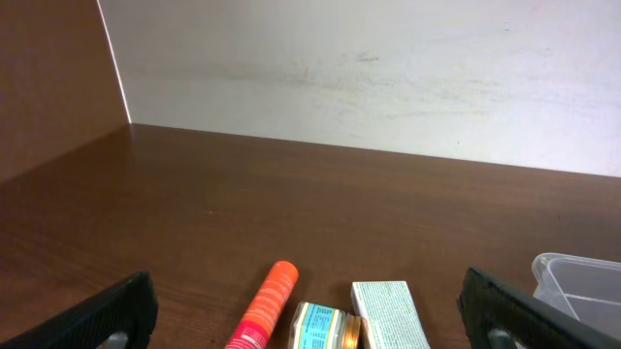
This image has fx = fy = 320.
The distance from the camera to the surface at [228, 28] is 0.58 metres.
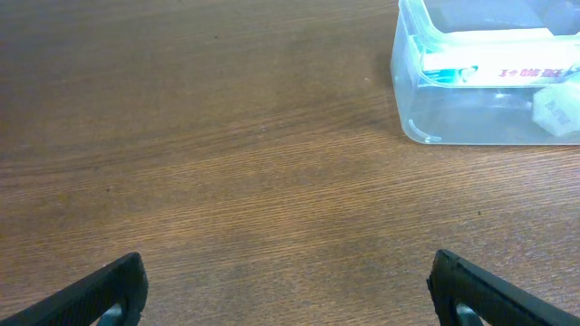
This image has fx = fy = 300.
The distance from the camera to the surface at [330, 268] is 0.19 metres.
